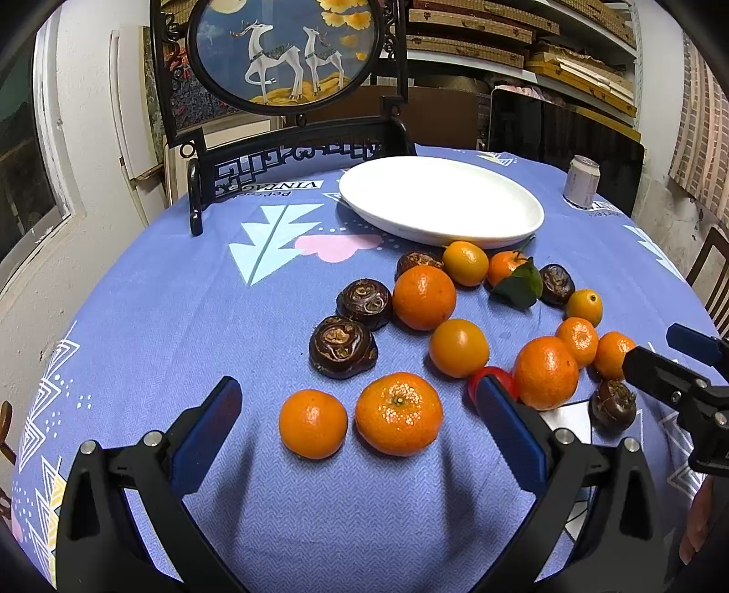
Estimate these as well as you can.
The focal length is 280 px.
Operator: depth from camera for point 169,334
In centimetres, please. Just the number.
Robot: 19.7
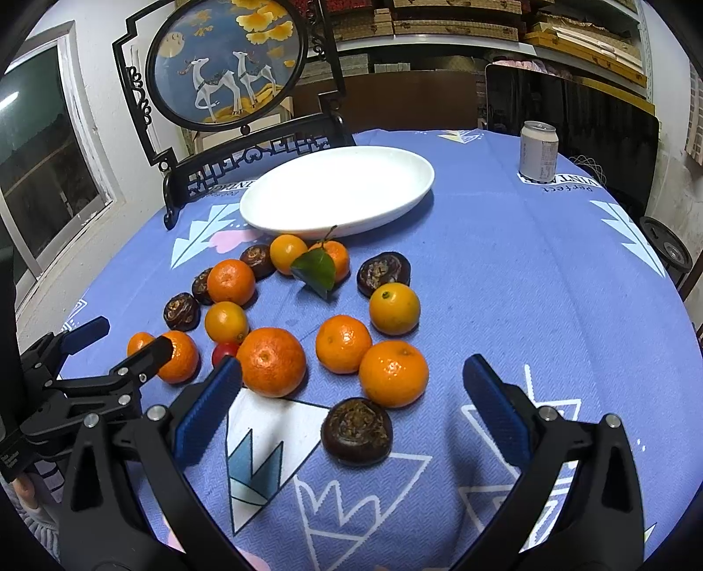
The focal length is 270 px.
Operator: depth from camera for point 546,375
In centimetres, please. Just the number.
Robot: 14.0
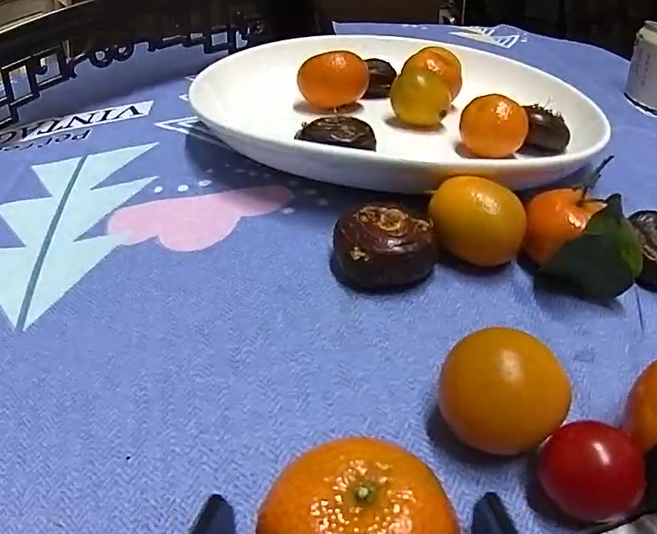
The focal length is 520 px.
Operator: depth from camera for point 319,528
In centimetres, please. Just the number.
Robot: 9.2
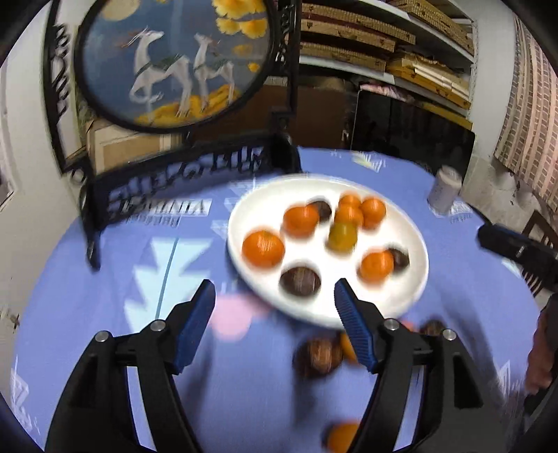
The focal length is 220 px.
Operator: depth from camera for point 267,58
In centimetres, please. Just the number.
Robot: 26.3
